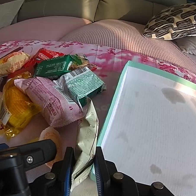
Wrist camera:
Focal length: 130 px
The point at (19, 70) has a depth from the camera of 24 centimetres.
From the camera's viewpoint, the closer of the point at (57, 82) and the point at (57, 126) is the point at (57, 126).
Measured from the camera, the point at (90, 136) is 11 centimetres away.
